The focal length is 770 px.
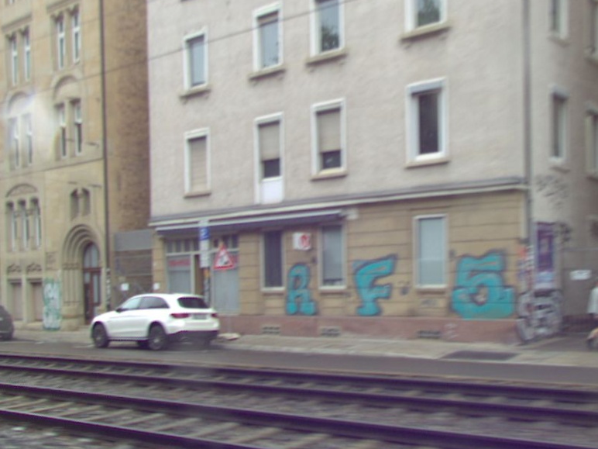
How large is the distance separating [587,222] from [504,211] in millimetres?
4757

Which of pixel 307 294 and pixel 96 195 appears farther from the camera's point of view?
pixel 96 195

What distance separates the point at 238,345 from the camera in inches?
930

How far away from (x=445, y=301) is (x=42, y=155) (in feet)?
67.0

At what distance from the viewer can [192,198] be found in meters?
27.2

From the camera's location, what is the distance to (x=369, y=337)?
2196cm

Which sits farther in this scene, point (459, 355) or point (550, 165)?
point (550, 165)

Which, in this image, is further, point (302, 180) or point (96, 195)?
point (96, 195)

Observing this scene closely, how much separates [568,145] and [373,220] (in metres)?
5.92

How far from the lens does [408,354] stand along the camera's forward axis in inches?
756

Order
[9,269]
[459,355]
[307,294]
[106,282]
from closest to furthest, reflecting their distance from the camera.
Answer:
[459,355] → [307,294] → [106,282] → [9,269]

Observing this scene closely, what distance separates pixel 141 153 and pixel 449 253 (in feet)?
52.8

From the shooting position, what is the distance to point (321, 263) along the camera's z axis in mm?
23530

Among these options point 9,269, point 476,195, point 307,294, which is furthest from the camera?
point 9,269

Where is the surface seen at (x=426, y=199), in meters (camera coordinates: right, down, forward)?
(3.47, -0.63, 20.96)

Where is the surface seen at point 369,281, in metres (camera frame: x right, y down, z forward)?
(2.04, 1.60, 22.21)

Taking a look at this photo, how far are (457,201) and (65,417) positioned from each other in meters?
13.0

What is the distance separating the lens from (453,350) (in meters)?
19.5

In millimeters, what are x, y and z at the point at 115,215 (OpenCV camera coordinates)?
(-7234, -299, 31091)

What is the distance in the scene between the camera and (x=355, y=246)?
22550 mm

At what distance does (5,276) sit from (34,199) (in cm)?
422

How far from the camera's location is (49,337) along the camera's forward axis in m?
32.7

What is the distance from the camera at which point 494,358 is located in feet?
61.8
